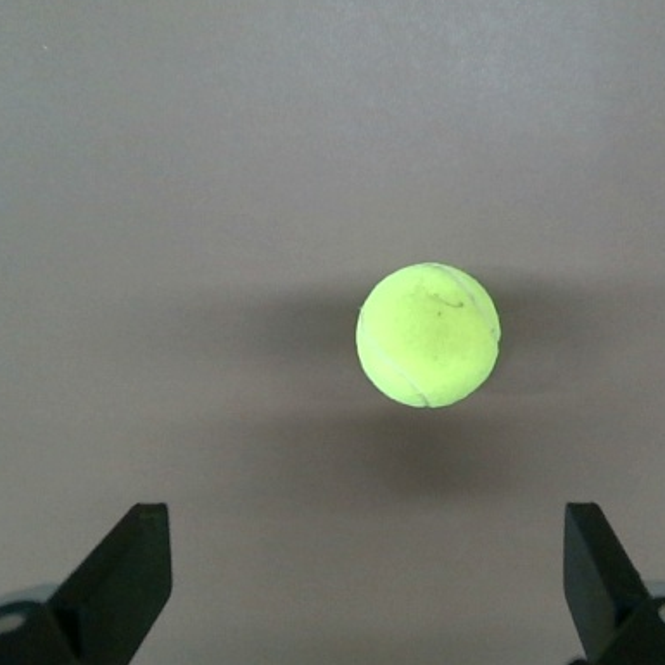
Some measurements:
[INFO] measured depth of the tennis ball (centimetres): 29.4
[INFO] left or right the tennis ball: right
